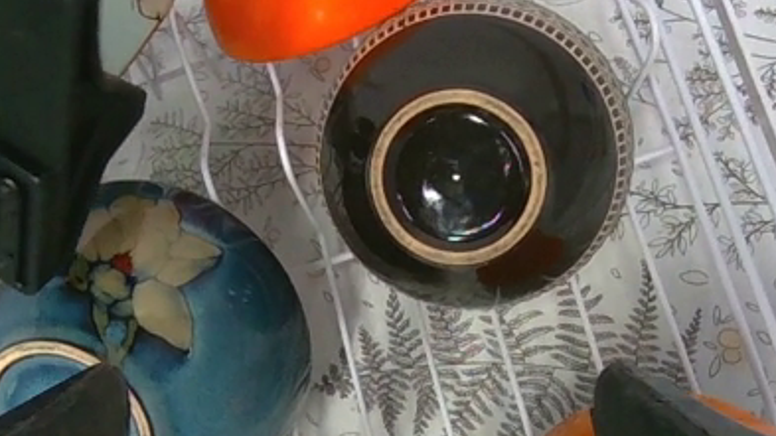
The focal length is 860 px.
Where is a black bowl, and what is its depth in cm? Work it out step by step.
Position in the image: (474, 139)
Endpoints: (322, 150), (628, 150)
Size in pixels = 628 - 322 = 306 px
Actual size ~ 9.8 cm
Depth = focal length * actual size / size in pixels = 860 * 9.8 / 306 = 27.5 cm
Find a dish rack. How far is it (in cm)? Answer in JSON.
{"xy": [678, 287], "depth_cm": 33.3}
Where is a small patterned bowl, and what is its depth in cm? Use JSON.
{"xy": [172, 306], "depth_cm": 26.4}
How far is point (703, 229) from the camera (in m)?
0.33
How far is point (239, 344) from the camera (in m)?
0.28
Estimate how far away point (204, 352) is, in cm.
26.5
